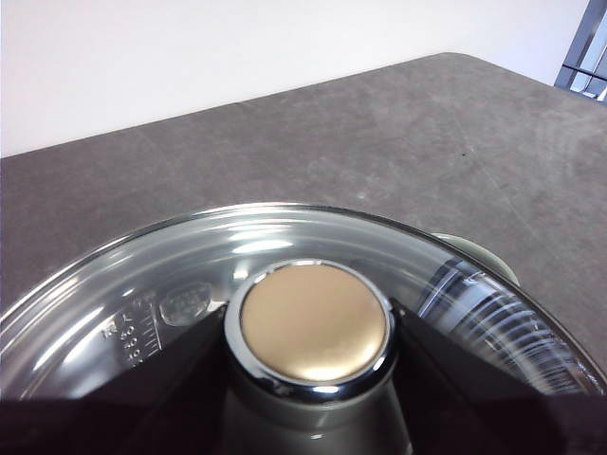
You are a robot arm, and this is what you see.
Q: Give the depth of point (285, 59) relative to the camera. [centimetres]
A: Somewhere near 66 cm.
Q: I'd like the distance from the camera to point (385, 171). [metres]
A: About 0.53 m.
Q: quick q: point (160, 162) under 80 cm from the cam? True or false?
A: True
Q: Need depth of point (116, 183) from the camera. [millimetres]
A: Around 468 mm.
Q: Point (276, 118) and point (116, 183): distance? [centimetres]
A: Approximately 24 cm.
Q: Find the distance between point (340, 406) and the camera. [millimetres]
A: I'd estimate 106 mm.
